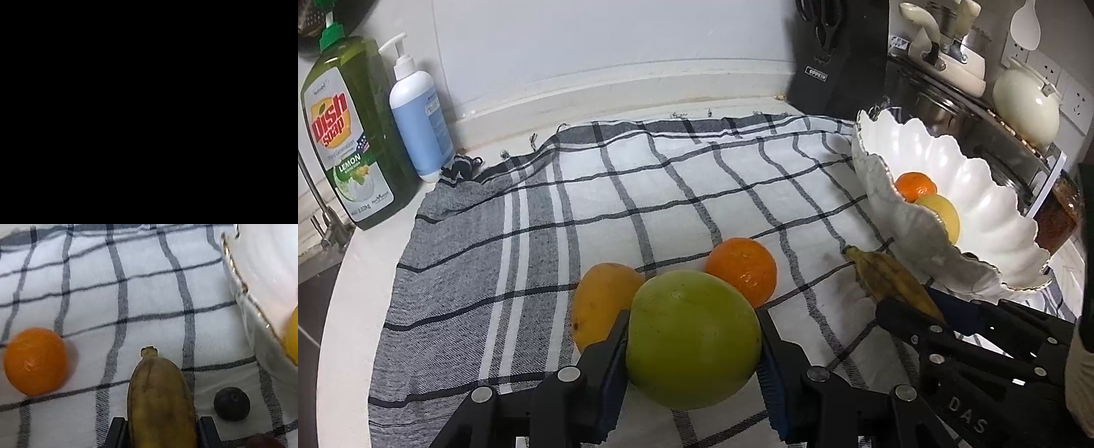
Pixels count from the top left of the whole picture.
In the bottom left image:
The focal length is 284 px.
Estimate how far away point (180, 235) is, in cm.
29.8
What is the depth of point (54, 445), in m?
0.16
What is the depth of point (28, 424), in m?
0.17
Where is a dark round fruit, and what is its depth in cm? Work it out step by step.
Position in the image: (232, 403)
Edge pixels: (213, 404), (250, 404)
Size in pixels = 250 - 213 = 37 px
True size: about 2.2 cm
Depth = focal length * true size / size in pixels = 284 * 2.2 / 37 = 16.9 cm
